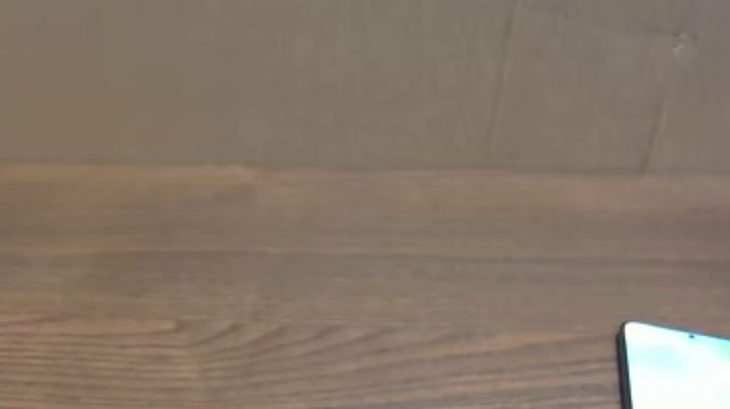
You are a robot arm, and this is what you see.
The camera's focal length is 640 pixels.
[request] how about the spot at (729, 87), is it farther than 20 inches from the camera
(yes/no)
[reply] yes
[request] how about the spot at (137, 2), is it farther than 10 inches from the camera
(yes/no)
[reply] yes
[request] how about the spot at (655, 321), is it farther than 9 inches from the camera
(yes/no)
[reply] yes
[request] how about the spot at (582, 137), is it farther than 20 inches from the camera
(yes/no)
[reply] yes
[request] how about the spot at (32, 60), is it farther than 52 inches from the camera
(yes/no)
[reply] no
